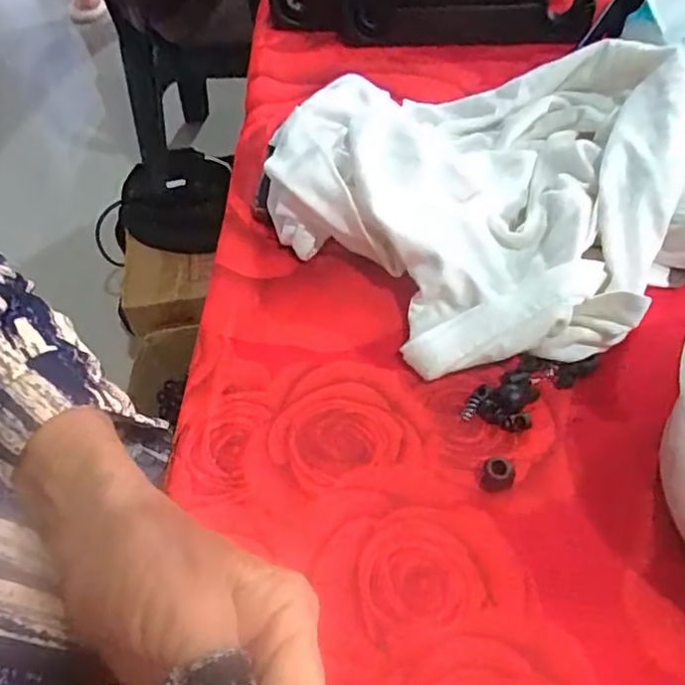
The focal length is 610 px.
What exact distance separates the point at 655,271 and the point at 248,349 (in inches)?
9.13

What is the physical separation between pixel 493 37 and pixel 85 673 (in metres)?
0.510

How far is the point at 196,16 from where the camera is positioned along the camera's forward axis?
88.0 centimetres

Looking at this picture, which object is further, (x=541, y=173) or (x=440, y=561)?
(x=541, y=173)

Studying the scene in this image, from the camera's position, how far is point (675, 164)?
363 millimetres

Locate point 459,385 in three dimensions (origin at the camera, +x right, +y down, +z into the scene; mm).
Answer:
(62, 24, 320)

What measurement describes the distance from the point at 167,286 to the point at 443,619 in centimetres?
63.1

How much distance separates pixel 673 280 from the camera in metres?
0.348

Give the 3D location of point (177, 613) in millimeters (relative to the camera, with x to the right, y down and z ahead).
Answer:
(-49, 81, 175)

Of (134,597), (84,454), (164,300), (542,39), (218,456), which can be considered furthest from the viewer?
(164,300)

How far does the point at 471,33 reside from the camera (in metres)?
0.509

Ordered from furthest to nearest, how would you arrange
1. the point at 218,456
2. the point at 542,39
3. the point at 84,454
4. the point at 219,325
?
the point at 542,39
the point at 219,325
the point at 218,456
the point at 84,454

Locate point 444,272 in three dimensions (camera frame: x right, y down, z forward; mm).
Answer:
(53, -35, 320)

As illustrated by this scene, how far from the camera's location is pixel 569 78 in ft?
1.354

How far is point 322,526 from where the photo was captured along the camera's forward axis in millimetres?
276

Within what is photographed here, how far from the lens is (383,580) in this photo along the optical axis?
258 millimetres

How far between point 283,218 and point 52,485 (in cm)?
20.5

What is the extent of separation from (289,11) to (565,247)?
373 millimetres

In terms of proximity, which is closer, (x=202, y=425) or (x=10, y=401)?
(x=10, y=401)

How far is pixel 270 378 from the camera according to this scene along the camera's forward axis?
332 mm

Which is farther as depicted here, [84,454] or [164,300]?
[164,300]

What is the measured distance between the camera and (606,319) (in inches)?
11.87

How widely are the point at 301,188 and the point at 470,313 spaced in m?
0.118
